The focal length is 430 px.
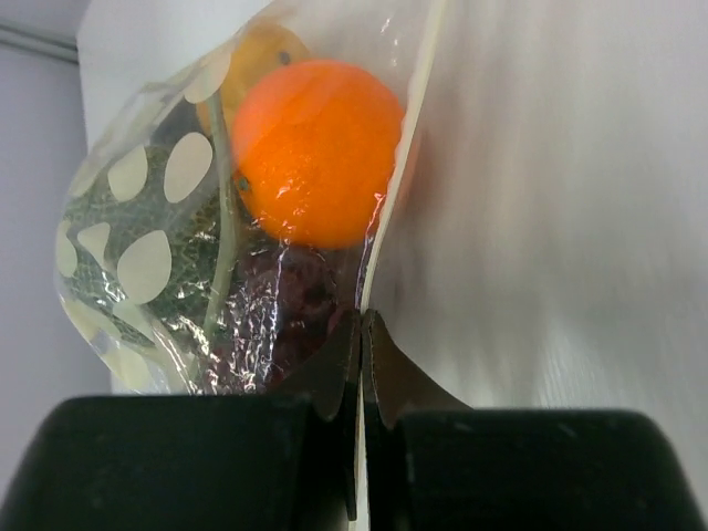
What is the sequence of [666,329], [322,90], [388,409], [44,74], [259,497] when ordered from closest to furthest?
1. [259,497]
2. [388,409]
3. [666,329]
4. [322,90]
5. [44,74]

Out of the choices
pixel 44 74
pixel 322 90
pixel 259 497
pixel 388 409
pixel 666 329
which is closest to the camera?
pixel 259 497

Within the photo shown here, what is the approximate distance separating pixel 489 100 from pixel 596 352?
0.343 ft

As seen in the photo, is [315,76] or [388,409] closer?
[388,409]

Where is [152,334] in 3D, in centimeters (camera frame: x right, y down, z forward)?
(-7.9, 2.6, 16.3)

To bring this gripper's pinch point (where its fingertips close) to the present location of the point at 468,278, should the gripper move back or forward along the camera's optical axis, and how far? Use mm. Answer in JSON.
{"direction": "forward", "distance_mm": 34}

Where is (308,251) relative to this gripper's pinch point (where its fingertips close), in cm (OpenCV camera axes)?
(-1.9, -2.4, 0.6)

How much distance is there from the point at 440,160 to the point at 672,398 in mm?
122

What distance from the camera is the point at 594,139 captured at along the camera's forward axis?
147 mm

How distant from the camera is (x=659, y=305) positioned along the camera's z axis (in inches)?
5.30

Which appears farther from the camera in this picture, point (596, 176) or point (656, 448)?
point (596, 176)

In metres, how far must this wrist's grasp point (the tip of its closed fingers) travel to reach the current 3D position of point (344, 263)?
0.023

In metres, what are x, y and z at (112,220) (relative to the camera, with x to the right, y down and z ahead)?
(-0.104, -0.019, 0.180)

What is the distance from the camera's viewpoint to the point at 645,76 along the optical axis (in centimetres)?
13.6

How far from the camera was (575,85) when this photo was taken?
150 millimetres

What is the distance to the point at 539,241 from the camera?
0.529ft

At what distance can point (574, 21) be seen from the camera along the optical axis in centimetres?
15.0

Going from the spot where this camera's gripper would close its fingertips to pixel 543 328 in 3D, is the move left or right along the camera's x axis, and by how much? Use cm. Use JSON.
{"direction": "right", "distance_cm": 6.8}

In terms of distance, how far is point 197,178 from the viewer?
0.163m

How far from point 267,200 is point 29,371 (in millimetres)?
591

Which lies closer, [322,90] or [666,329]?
[666,329]

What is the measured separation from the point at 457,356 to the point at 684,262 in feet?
0.297

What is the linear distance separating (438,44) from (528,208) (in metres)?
0.086

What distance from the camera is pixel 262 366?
0.148 m

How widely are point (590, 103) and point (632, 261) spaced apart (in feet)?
0.183

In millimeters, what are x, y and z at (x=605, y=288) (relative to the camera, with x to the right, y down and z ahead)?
(83, 7, 145)

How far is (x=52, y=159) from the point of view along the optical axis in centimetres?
64.0
